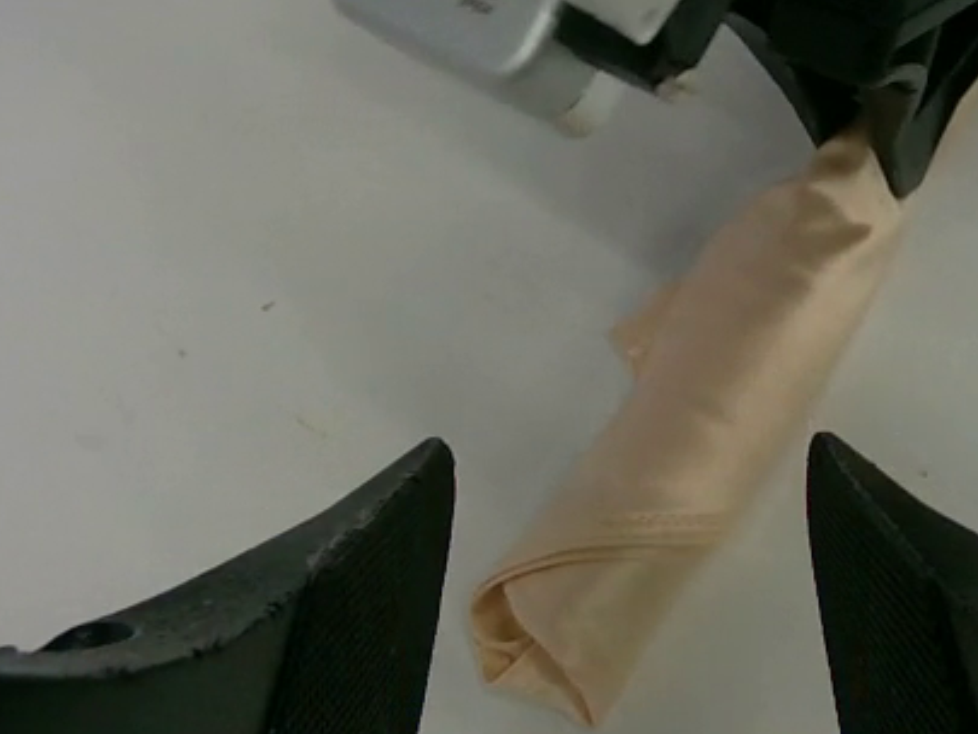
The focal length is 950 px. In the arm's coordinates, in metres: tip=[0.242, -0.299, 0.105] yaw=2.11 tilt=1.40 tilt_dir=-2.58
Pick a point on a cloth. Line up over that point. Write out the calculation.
Cloth: at (732, 348)
Spot straight below the gripper: (686, 598)
Offset right in the image ≈ 0.016 m
Offset up in the image ≈ 0.054 m
Image right, in the arm's axes = (cos(yaw), sin(yaw)) = (cos(2.11), sin(2.11)) = (-0.513, 0.858)
Image up, in the arm's axes = (-sin(yaw), cos(yaw)) = (-0.858, -0.513)
Move = offset right × image right + offset up × image up = 0.016 × (-0.513, 0.858) + 0.054 × (-0.858, -0.513) = (-0.055, -0.014) m
Target = tip + move = (0.242, -0.299) + (-0.055, -0.014) = (0.187, -0.313) m
Length of the move = √((-0.055)² + (-0.014)²) = 0.057 m
Lined up to begin with (within 0.02 m)? 0.057 ≥ 0.02, so no
